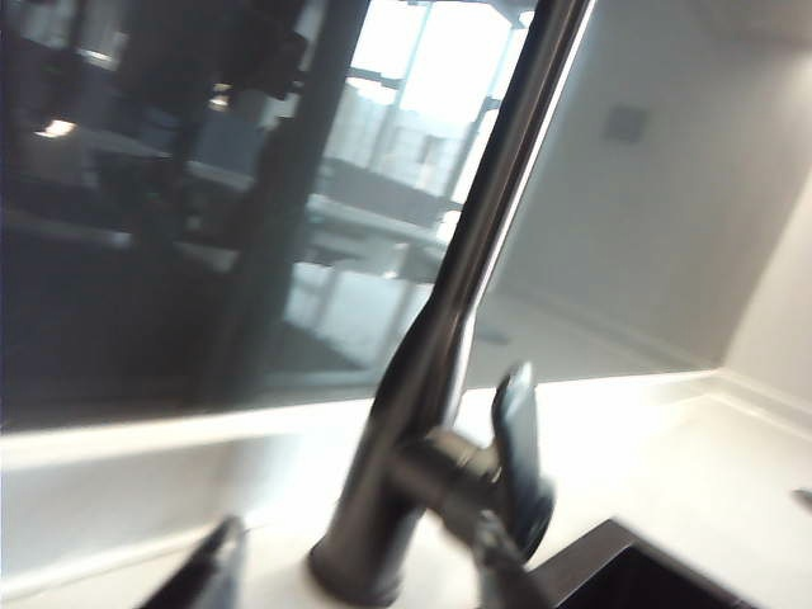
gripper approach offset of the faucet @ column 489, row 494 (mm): 98
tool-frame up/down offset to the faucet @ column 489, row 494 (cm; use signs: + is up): -9
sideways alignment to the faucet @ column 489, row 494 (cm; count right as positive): 4
